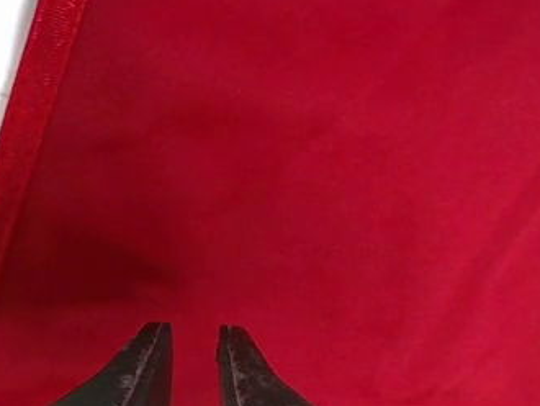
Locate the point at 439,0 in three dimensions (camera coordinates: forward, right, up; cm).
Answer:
(15.4, 3.8, 4.6)

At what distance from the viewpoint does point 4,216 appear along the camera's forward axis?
0.134 metres

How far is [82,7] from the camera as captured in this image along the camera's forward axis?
123 mm

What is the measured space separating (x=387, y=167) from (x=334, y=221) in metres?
0.019

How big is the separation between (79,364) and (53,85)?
7.3 centimetres

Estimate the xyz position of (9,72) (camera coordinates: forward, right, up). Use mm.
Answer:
(122, -50, 25)

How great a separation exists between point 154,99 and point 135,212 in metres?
0.026

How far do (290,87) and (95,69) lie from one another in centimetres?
4.4

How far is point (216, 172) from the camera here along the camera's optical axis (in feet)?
0.493

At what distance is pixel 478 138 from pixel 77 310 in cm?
11.5

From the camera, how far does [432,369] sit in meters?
0.214

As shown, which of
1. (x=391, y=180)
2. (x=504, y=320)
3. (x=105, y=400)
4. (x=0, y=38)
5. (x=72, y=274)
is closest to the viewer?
(x=105, y=400)

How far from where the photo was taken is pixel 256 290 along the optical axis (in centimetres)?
17.1

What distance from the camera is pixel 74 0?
12.2cm

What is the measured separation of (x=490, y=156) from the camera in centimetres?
18.3

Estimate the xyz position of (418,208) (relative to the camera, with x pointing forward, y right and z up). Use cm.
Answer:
(18.0, 4.0, -0.2)

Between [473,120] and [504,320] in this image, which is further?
[504,320]

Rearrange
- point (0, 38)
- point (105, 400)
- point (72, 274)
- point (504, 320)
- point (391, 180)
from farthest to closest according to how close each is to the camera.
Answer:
point (504, 320), point (391, 180), point (72, 274), point (0, 38), point (105, 400)

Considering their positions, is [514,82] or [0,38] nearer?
[0,38]

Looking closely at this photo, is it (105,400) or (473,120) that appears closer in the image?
(105,400)

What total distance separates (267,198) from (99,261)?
4.4 centimetres

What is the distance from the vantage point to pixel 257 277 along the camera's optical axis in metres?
0.169

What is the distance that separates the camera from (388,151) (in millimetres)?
169
